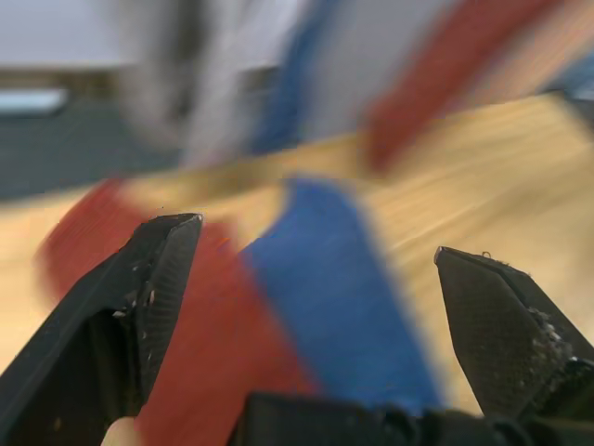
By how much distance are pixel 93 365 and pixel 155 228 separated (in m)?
0.032

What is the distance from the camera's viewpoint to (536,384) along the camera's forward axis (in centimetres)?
6.5

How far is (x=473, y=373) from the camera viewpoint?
0.084 m

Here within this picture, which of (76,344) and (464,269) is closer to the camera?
(76,344)

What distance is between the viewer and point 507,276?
78mm

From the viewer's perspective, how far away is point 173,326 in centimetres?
8.3

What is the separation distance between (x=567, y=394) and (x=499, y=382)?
1.4cm

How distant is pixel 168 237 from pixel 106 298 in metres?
0.019

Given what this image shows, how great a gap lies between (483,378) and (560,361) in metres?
0.023

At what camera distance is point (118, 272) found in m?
0.067

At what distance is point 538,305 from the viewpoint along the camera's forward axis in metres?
0.071

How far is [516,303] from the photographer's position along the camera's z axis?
0.237ft

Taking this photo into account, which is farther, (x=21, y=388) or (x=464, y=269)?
(x=464, y=269)

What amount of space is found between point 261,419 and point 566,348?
0.170ft

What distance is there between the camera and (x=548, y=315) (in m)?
0.068

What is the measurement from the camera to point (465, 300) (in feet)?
0.301

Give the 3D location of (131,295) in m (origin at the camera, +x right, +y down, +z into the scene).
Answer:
(-0.028, 0.012, 0.062)

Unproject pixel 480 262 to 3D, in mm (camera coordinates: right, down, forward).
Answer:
(44, 9, 87)

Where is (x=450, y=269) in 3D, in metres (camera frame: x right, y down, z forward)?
(0.042, 0.012, 0.101)

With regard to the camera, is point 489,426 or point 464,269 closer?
point 489,426
